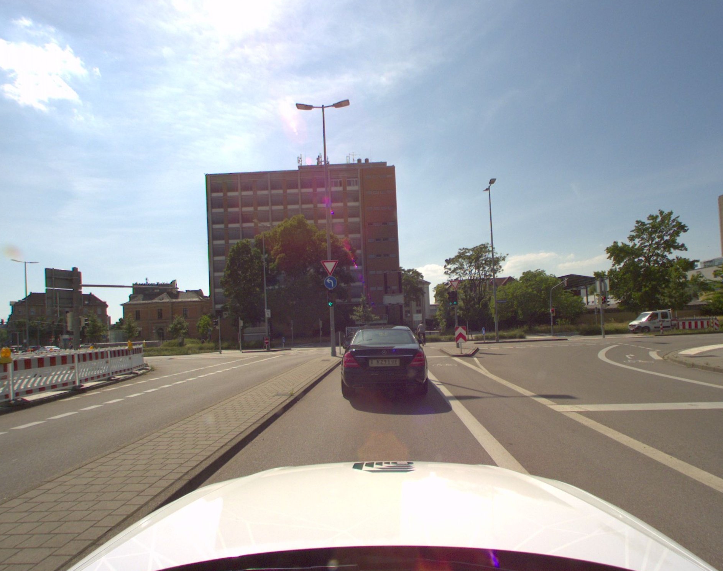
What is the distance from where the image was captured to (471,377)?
10107mm

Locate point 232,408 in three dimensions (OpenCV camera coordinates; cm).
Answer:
(-223, 211, 637)

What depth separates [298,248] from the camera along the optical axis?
189 ft

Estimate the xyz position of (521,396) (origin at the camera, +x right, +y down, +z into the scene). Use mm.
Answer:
(3277, 2245, 7303)

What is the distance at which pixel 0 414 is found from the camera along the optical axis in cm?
824

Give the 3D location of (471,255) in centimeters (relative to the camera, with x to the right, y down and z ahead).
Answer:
(2182, -571, 7331)

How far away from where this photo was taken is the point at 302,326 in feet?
184

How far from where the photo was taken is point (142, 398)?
9.07 meters

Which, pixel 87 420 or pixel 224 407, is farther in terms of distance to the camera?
pixel 87 420

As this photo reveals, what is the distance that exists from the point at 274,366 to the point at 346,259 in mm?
45844

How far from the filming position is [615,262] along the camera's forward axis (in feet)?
164

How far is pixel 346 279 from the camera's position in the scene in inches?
2524

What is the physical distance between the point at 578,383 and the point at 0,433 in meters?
11.6

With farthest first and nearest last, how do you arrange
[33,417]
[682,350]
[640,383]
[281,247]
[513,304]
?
[281,247] > [513,304] > [682,350] > [640,383] > [33,417]

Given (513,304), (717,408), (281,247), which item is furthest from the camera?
(281,247)

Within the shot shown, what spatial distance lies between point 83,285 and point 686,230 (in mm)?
62998

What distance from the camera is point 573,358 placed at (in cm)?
1420

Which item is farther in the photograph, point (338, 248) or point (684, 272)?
point (338, 248)

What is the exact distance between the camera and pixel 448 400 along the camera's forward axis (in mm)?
7110

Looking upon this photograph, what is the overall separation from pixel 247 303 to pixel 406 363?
5421cm

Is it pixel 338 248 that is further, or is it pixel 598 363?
pixel 338 248

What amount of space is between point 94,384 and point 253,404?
878 centimetres

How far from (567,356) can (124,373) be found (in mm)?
17606
